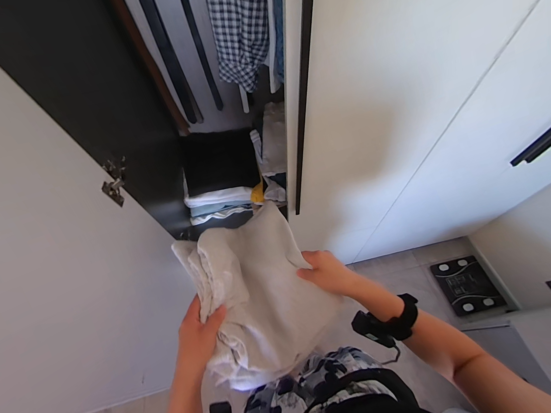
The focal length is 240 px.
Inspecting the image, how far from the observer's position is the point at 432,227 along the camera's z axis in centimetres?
117.3

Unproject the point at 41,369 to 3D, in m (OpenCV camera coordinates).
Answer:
(-0.284, 0.198, 0.289)

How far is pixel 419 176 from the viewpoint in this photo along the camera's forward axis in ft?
3.522

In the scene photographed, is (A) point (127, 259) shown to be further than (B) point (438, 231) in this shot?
No

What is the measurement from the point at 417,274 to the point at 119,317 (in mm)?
1254

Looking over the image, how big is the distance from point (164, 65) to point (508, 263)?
5.082ft

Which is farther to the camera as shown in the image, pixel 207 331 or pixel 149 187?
pixel 149 187

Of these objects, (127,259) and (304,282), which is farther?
(127,259)

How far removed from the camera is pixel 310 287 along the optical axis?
0.421 m

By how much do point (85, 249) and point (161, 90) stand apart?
62.7 cm

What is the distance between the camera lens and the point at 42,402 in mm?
275

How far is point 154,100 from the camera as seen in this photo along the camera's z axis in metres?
0.783

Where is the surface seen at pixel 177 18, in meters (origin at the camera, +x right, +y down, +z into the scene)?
(-0.275, -0.527, 0.665)

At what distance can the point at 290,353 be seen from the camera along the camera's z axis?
41.4 cm

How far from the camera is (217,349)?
0.362 metres

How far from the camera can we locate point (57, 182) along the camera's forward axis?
0.365m

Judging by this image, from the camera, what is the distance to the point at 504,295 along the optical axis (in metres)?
1.077

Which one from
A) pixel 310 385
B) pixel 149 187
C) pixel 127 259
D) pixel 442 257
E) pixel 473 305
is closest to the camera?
pixel 310 385

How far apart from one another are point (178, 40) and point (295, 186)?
582 mm

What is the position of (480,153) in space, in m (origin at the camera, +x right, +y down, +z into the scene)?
(0.717, -0.187, 0.832)

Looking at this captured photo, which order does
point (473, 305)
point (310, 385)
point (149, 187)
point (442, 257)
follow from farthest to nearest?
point (442, 257) > point (473, 305) > point (149, 187) > point (310, 385)

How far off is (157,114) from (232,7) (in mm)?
534

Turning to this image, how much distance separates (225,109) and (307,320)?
815mm
